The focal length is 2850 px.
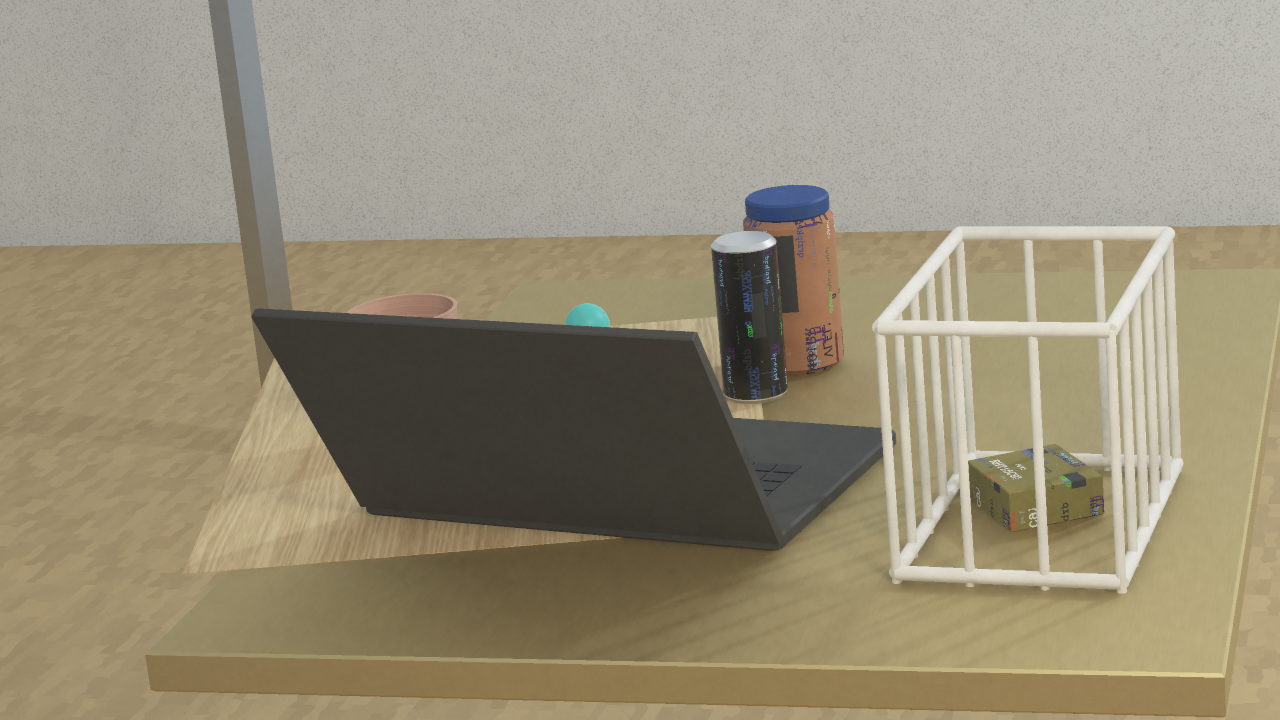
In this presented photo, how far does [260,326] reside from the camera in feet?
6.608

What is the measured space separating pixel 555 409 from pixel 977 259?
3341mm

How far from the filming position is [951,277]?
2.626 m

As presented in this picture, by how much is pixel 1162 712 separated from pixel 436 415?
0.565 meters

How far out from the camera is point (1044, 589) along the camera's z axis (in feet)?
6.218

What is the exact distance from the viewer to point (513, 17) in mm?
5543

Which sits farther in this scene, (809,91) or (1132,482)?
(809,91)

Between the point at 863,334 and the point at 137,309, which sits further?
the point at 137,309

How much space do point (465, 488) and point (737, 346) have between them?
0.322 m

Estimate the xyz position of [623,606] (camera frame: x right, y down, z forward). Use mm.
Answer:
(-11, 167, 1935)

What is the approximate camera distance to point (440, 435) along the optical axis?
2042 millimetres

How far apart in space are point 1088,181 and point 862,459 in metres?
3.299

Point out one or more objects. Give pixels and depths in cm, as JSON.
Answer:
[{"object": "jar", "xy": [803, 272], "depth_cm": 235.4}, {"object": "box", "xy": [1014, 487], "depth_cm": 200.1}]

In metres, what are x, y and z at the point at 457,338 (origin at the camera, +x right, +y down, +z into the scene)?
(-0.124, -0.015, 1.944)

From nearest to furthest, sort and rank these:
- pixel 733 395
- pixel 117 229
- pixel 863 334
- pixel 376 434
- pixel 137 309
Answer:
pixel 376 434, pixel 733 395, pixel 863 334, pixel 137 309, pixel 117 229

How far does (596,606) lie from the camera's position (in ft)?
6.364

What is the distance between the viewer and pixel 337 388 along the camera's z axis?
2.041 metres

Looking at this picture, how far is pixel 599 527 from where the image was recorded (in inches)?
81.21
